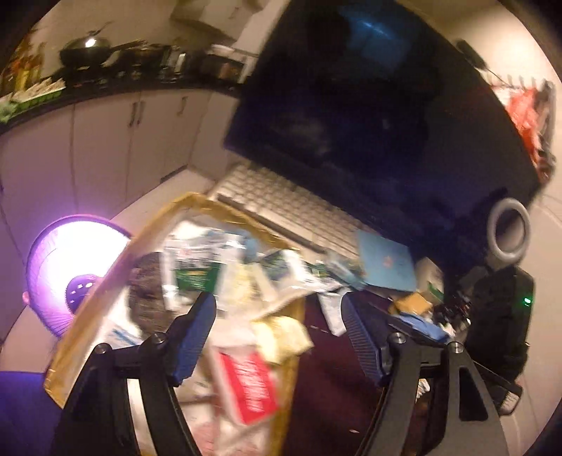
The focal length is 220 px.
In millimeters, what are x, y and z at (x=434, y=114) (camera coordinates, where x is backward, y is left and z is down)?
(-280, -292, -227)

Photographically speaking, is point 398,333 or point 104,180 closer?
point 398,333

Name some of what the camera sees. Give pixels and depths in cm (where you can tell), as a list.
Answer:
- glowing heater [70,274]
- green-and-white sachet [197,270]: 18.1 cm

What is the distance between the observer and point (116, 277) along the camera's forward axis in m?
0.16

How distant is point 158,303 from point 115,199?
3.704 ft

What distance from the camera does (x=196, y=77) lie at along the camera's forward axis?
3.784ft

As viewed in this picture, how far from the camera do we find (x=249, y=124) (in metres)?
0.37

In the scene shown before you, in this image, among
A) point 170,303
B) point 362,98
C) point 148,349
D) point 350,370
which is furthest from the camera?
point 362,98

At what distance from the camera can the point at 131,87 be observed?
62.8 centimetres

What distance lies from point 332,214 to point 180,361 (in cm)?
39.7

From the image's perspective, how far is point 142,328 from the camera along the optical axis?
5.78 inches

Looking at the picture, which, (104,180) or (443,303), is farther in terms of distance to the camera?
(104,180)

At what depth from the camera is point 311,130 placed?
1.193 feet

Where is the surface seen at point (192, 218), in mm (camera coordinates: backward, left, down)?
(-285, 120, -23)

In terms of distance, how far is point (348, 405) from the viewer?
186 mm

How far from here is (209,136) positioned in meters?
1.46

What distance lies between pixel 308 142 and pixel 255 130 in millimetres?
104

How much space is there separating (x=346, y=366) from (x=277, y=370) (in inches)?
4.38
